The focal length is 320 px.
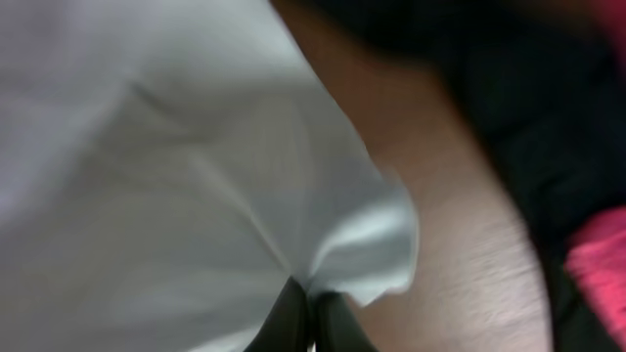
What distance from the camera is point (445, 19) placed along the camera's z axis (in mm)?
265

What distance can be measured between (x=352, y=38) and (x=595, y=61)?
20.4 cm

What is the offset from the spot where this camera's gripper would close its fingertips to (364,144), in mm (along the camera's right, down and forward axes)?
(49, -63, 194)

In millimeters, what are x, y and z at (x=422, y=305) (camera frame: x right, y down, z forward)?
(105, 123, 297)

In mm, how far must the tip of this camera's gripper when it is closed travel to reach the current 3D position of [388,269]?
214

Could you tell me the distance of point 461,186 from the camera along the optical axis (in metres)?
0.29

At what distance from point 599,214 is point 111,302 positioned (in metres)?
0.43

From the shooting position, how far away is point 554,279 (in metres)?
0.28

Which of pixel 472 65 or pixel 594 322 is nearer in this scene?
pixel 472 65

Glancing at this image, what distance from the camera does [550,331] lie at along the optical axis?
294 mm

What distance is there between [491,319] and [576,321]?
0.07m

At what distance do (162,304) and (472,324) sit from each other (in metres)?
0.29

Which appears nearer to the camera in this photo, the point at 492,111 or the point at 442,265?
the point at 492,111

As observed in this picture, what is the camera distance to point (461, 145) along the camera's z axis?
28.6 cm

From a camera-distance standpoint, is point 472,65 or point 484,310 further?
point 484,310

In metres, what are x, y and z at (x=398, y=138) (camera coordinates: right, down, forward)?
(0.080, -0.033, 0.288)

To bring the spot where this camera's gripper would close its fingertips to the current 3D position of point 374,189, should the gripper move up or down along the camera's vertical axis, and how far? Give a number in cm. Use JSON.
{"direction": "up", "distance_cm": 2.2}

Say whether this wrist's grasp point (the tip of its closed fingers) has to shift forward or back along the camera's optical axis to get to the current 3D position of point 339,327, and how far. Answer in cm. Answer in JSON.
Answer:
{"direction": "back", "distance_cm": 3.2}

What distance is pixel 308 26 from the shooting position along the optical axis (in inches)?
11.16

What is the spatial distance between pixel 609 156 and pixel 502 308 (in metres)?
0.16

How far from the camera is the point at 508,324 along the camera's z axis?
0.969 ft

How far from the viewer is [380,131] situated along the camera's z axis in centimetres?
28.8

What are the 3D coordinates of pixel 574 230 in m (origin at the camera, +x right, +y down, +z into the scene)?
(0.221, 0.046, 0.263)

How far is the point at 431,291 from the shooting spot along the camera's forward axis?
0.971ft

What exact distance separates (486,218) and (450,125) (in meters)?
0.09
